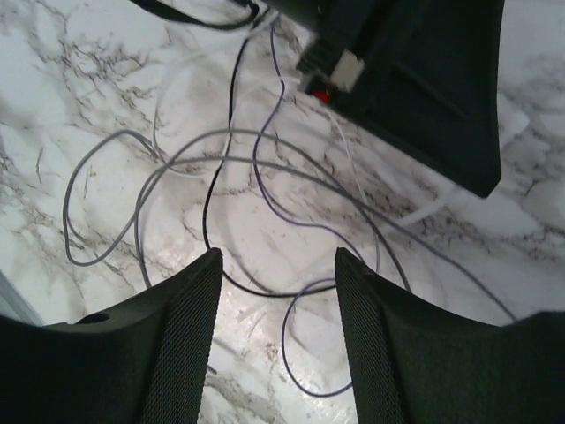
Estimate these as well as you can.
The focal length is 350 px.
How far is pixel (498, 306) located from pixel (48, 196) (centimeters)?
~36 centimeters

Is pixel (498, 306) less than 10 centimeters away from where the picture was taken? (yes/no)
no

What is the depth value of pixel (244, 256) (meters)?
~0.26 meters

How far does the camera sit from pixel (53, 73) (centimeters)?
~30 centimeters

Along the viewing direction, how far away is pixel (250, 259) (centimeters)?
~25 centimeters

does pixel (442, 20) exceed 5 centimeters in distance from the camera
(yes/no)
yes

